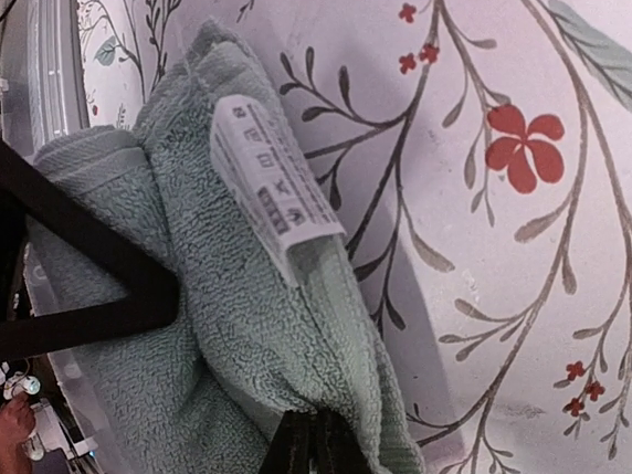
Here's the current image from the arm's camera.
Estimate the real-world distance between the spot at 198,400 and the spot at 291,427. Looks like 31 millimeters.
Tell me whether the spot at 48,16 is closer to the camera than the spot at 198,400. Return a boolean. false
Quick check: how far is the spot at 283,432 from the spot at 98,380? About 57 millimeters.
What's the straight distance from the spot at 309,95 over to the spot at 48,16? Straight line: 308 millimeters.
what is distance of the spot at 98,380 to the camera That's 91 millimeters.
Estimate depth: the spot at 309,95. 82 millimeters or so.
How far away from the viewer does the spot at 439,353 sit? 75 millimeters from the camera.
